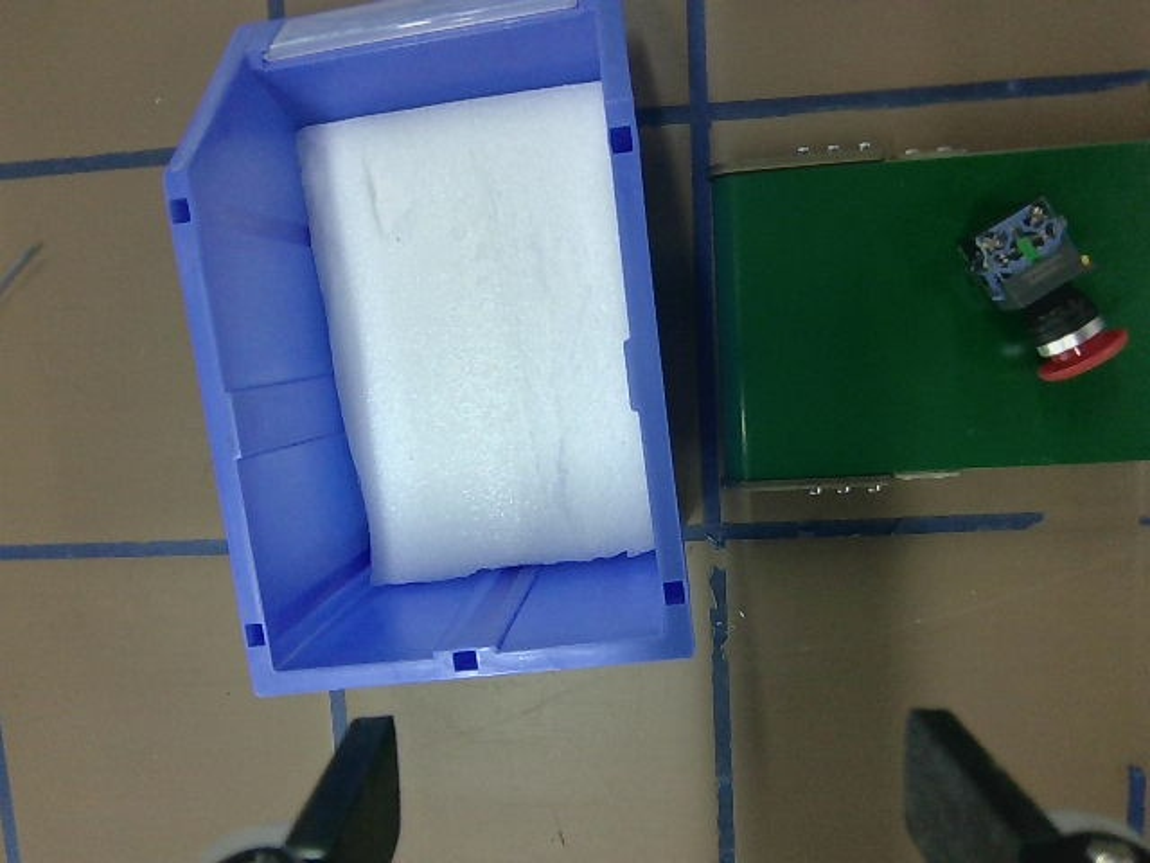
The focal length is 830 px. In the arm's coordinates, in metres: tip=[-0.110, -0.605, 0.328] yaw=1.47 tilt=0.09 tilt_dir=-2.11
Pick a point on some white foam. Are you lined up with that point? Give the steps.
White foam: pixel (464, 229)
Spot straight below the gripper: (652, 533)
Error right in the picture ≈ -0.099 m
Error up in the picture ≈ 0.149 m
Picture right, in the arm's axes = (cos(yaw), sin(yaw)) = (cos(1.47), sin(1.47)) = (0.101, 0.995)
Picture up, in the arm's axes = (-sin(yaw), cos(yaw)) = (-0.995, 0.101)
Move = error right * picture right + error up * picture up = -0.099 * (0.101, 0.995) + 0.149 * (-0.995, 0.101) = (-0.158, -0.083) m
New position = tip + move = (-0.110, -0.605) + (-0.158, -0.083) = (-0.268, -0.688) m
Distance to move = sqrt((-0.158)^2 + (-0.083)^2) = 0.178 m
Lined up (within 0.02 m)? 0.178 >= 0.02, so no
